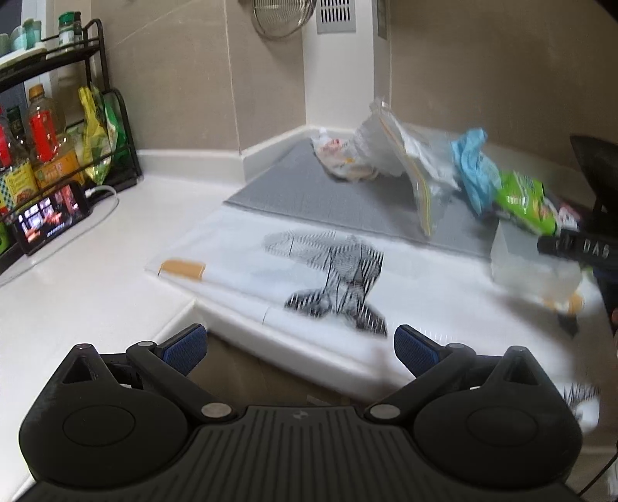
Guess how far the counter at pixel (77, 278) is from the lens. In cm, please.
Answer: 28.9
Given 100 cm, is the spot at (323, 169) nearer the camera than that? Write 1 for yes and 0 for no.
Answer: 1
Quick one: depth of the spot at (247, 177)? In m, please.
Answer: 0.443
